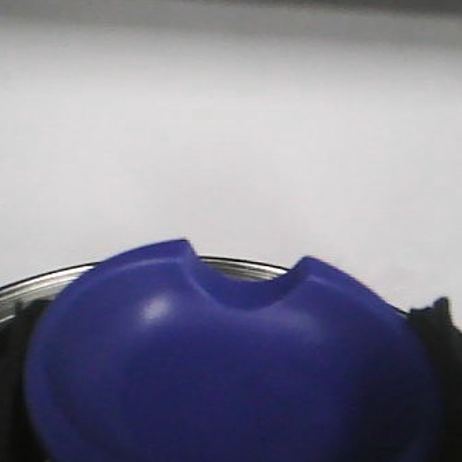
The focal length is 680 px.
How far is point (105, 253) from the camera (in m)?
0.408
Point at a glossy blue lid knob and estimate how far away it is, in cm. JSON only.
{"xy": [222, 379], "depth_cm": 10.8}
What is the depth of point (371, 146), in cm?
42.7
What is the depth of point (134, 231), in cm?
40.8
